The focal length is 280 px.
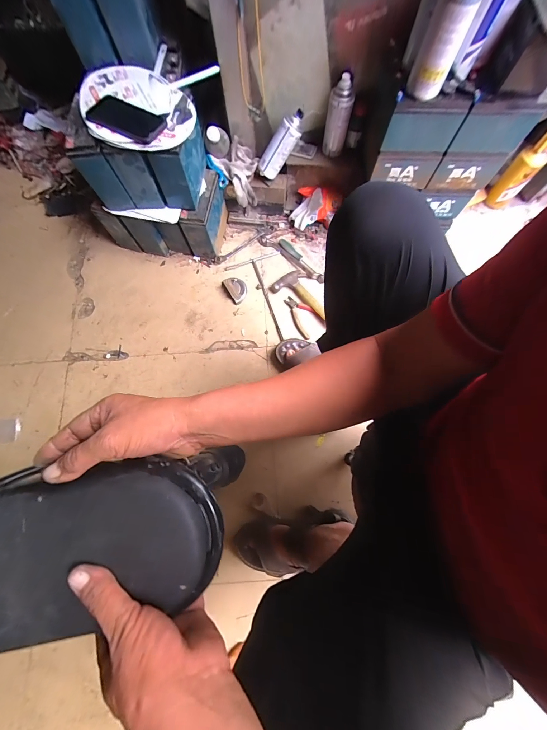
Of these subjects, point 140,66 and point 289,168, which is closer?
point 140,66

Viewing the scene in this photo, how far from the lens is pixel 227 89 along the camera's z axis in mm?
692

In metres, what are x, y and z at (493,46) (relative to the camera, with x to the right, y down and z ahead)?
(0.434, -0.627, 0.549)

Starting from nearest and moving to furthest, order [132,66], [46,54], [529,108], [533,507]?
[533,507] → [529,108] → [132,66] → [46,54]

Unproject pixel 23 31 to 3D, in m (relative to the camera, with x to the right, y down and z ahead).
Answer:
(-0.856, -1.139, 0.952)

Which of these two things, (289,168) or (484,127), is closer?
(484,127)

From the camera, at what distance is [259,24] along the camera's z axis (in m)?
0.586

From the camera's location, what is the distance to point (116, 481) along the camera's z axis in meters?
0.268

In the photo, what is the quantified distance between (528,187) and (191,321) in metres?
1.173

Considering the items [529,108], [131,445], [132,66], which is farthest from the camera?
[132,66]

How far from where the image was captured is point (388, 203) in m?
0.321

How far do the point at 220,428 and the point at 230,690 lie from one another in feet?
0.622

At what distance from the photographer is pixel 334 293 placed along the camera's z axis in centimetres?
37.9

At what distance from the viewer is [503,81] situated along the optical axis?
1.774ft

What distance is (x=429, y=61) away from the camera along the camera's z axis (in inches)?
19.93

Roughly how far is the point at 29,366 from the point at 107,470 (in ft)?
2.678

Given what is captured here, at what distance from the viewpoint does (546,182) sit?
88.7 centimetres

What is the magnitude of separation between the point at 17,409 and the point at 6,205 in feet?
2.557

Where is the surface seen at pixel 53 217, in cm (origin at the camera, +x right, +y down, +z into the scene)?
(-77.1, -51.5, 97.3)

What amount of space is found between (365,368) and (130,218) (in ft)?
2.639

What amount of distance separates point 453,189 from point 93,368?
3.730ft

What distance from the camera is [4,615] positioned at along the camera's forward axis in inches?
9.82

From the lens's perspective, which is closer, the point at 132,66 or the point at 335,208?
the point at 132,66
